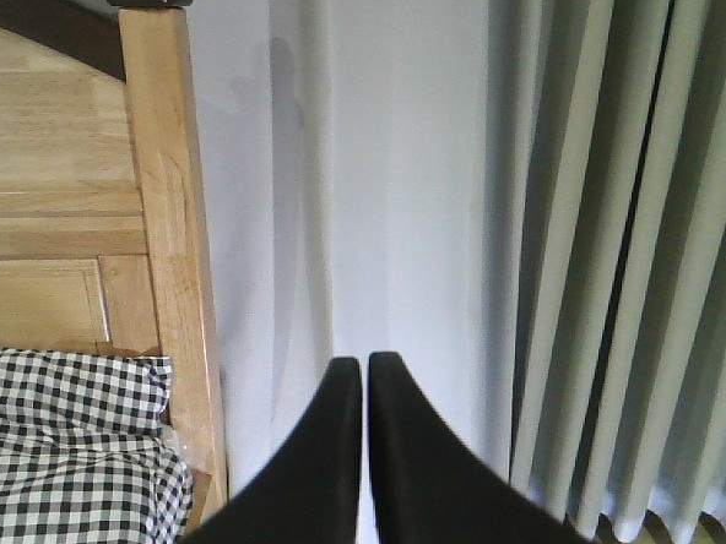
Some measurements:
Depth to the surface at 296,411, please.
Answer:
104.4 cm, roughly.
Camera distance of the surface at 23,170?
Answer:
Roughly 72.7 cm.
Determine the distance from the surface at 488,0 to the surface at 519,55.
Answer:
~9.9 cm
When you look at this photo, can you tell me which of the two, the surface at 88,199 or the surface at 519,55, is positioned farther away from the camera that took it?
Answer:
The surface at 519,55 is the more distant one.
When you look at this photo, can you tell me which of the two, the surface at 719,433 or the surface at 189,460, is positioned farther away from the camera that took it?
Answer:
The surface at 719,433 sits farther back.
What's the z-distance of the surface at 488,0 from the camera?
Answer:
Approximately 81.1 cm.
